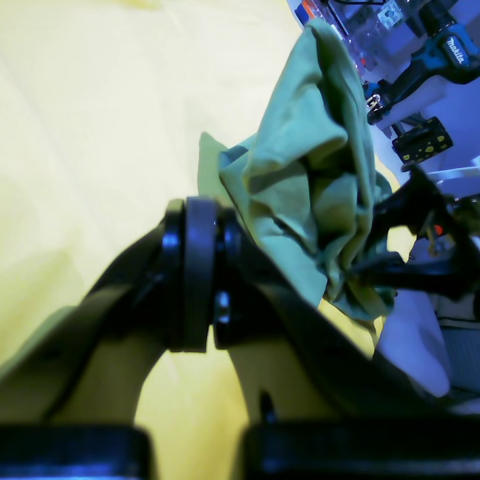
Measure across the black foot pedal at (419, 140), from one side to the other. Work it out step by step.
Physical span ~ 8.2 cm
Edge pixels: (413, 128), (429, 158)
Span in pixels = sqrt((429 - 413)**2 + (158 - 128)**2) = 34 px
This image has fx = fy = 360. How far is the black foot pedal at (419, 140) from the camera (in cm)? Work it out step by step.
Distance = focal length * physical span / span in pixels = 360 * 8.2 / 34 = 86.8 cm
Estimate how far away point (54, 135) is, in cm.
20.2
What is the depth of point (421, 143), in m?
0.862
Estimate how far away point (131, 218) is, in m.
0.216
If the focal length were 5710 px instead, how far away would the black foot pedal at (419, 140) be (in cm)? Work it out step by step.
Distance = focal length * physical span / span in pixels = 5710 * 8.2 / 34 = 1377.1 cm
